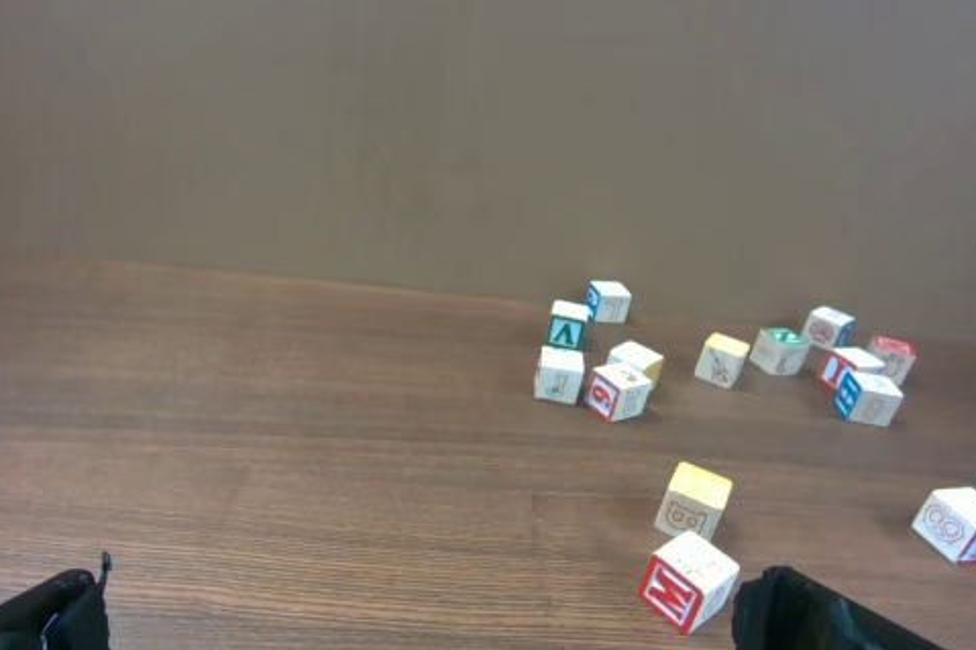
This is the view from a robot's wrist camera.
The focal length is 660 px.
[request] what is distance of the cube at (966,526) to the camera
(in m) Answer in JSON.
[reply] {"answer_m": 0.365}
[request] gripper to the cube at (966,526): go left or go right? Answer in JSON.
[reply] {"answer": "right"}
